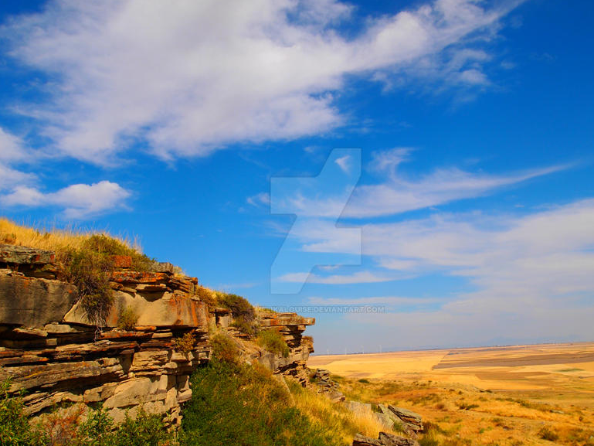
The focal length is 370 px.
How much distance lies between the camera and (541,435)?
2129cm

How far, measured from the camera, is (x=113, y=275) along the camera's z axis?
754 centimetres

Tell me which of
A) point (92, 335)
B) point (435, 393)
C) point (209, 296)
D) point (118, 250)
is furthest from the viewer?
point (435, 393)

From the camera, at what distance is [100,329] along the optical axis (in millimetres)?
7019

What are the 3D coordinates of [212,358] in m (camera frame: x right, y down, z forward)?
(-2.44, 3.96, 10.96)

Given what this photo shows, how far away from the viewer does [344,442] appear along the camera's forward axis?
466 inches

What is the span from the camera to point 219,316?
15.7 m

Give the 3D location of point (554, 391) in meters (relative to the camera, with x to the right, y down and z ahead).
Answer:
(32.67, 21.33, 45.13)

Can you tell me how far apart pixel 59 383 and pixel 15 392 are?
735 mm

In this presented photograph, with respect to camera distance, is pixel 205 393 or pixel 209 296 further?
pixel 209 296

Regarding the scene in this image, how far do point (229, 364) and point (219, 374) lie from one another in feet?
2.29

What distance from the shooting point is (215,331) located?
12.9 meters

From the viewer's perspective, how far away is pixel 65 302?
647 cm

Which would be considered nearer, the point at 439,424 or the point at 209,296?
the point at 209,296

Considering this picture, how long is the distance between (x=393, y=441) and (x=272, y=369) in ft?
18.3

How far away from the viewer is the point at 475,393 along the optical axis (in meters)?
37.4

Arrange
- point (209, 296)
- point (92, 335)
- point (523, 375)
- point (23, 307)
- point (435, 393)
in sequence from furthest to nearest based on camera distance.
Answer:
point (523, 375) → point (435, 393) → point (209, 296) → point (92, 335) → point (23, 307)

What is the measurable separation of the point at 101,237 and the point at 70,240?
0.71 m

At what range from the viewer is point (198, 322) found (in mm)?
9179

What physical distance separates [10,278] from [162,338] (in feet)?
10.4

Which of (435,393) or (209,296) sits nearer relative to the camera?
(209,296)

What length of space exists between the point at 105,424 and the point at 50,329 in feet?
5.78

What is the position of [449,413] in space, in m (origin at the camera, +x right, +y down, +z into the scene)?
(11.92, 14.85, 28.18)
